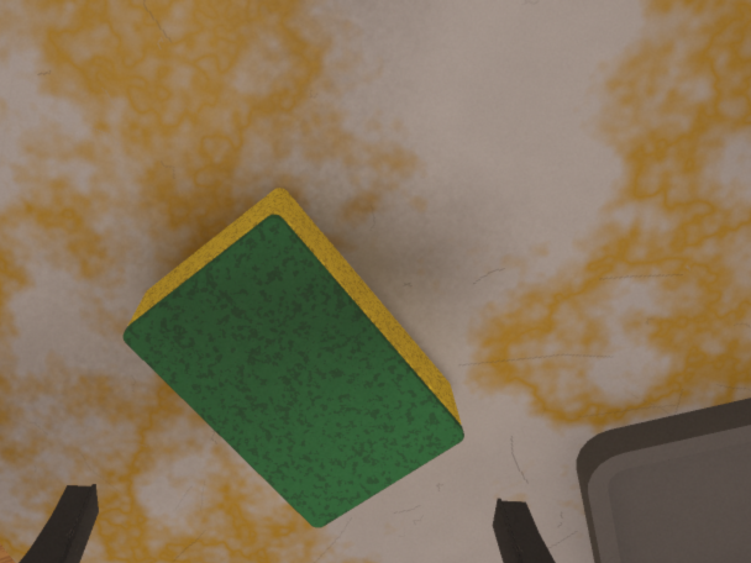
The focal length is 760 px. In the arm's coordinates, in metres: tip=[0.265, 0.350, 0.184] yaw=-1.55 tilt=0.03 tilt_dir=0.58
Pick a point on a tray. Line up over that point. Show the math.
Tray: pixel (714, 498)
Going straight down, the gripper lands at: (308, 294)
Gap right in the image ≈ 0.172 m
Gap up in the image ≈ -0.101 m
Image right, in the arm's axes = (cos(yaw), sin(yaw)) = (cos(-1.55), sin(-1.55)) = (0.021, -1.000)
Image up, in the arm's axes = (-sin(yaw), cos(yaw)) = (1.000, 0.021)
Move = gap right × image right + gap up × image up = 0.172 × (0.021, -1.000) + (-0.101) × (1.000, 0.021) = (-0.097, -0.174) m
Target = tip + move = (0.265, 0.350) + (-0.097, -0.174) = (0.168, 0.176) m
Distance to move = √((-0.097)² + (-0.174)²) = 0.199 m
Lined up before the move (within 0.02 m)? 0.199 ≥ 0.02, so no
